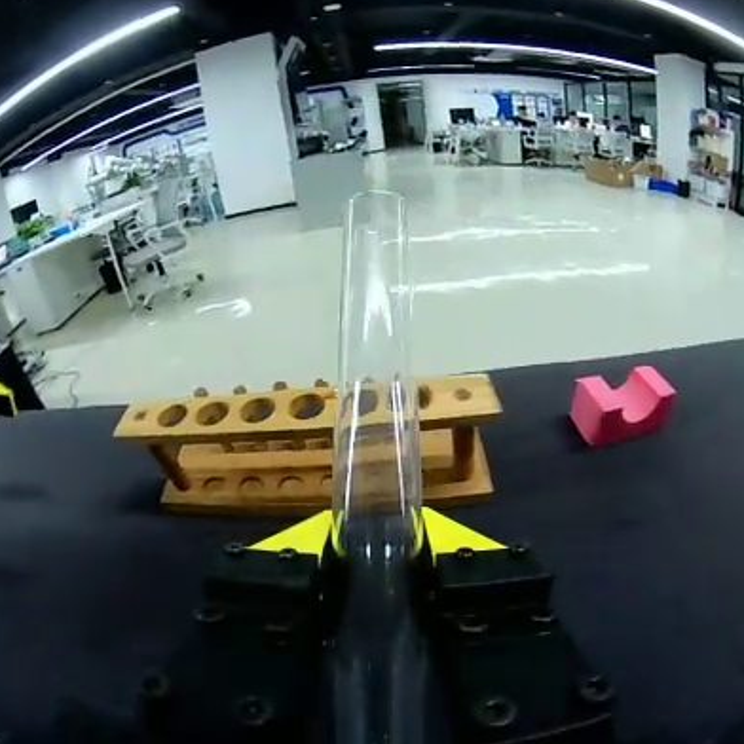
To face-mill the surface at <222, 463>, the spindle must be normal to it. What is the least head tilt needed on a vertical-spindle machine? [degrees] 5
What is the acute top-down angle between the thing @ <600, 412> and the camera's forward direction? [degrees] 90
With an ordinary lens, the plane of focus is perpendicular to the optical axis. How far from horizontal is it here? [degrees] 55
